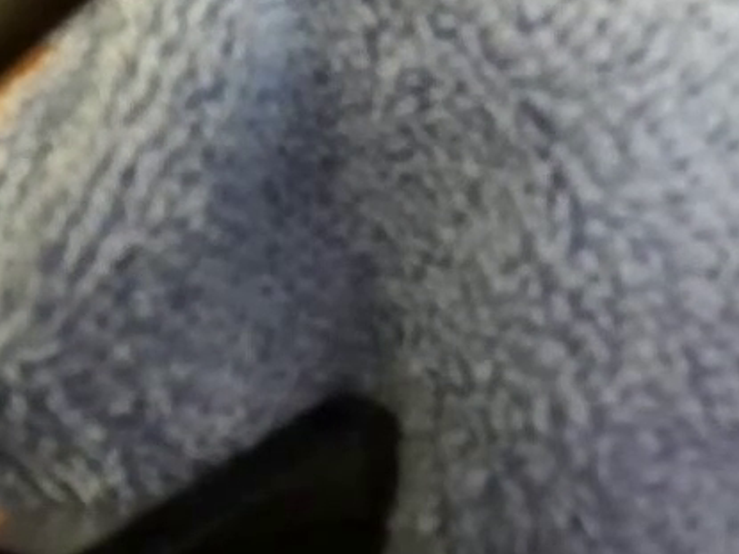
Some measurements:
please estimate depth for point [82, 298]
I need it in centimeters. Tell me briefly.
Answer:
The camera is separated from point [82, 298] by 12.5 centimeters.
How far does point [269, 246] lie from the point of view of this shot? I need it in centimeters. Tell me briefly.
Answer:
Point [269, 246] is at a depth of 13.0 centimeters.
Work out how far point [312, 293] is from the camera's viewpoint. I need it in centimeters. Tell me briefly.
Answer:
The distance from the camera to point [312, 293] is 13.2 centimeters.
need distance point [681, 56] to point [269, 246]
I need it in centimeters. Tell me briefly.
Answer:
The 3D distance between point [681, 56] and point [269, 246] comes to 4.5 centimeters.
distance camera point [408, 52]
I need it in centimeters. Tell me briefly.
Answer:
The depth at point [408, 52] is 12.8 centimeters.
what is distance of point [467, 89] to the camera
I need it in centimeters. Use a full sentence.
Answer:
From where the picture was taken, point [467, 89] is about 12.8 centimeters away.
What's the spatial distance between point [82, 298] and point [650, 252]? I need it in centimeters. Use a full sentence.
Answer:
A straight line from point [82, 298] to point [650, 252] would be 5.5 centimeters long.
